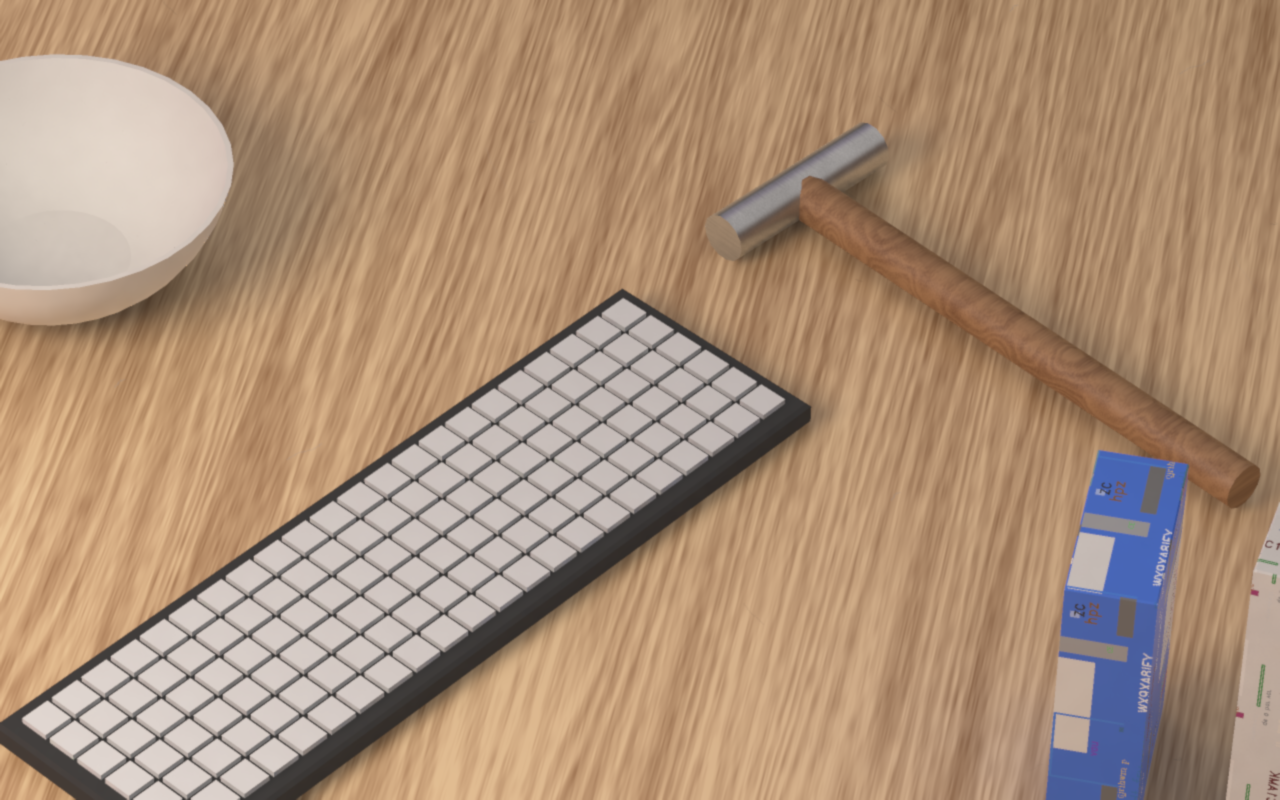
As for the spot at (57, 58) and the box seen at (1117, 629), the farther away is the spot at (57, 58).
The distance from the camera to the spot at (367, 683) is 2.7 m.
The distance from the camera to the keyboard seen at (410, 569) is 2.7 m.
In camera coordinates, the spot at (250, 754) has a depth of 2.7 m.
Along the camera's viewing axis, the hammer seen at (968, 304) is 2.9 m out.
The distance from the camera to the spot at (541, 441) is 2.8 m.
